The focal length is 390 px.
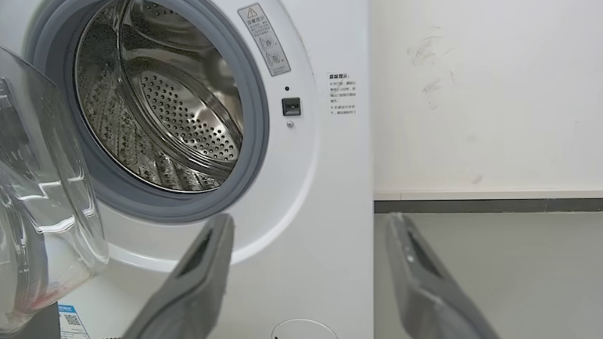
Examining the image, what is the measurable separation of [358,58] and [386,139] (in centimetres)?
67.1

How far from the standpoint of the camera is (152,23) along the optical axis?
84.7cm

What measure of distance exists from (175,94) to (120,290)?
45.3 centimetres

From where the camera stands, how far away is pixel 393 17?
959mm

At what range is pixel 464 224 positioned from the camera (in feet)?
3.522

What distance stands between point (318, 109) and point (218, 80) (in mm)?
462

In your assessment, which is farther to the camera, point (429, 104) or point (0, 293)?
point (429, 104)

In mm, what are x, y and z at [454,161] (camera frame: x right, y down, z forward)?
(421, -23, 1072)

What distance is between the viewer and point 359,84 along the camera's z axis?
0.442 meters

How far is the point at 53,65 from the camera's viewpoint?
1.781 feet

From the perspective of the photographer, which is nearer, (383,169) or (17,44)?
(17,44)

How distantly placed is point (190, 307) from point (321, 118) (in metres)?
0.397

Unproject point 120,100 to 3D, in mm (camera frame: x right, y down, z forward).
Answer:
(-408, -155, 884)

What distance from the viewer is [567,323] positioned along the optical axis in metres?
0.717

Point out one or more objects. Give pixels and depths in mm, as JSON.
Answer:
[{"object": "wall", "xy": [508, 44], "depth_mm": 939}]

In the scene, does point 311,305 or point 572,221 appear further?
point 572,221

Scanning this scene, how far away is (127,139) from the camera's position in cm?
85.6

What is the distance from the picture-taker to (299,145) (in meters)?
0.502
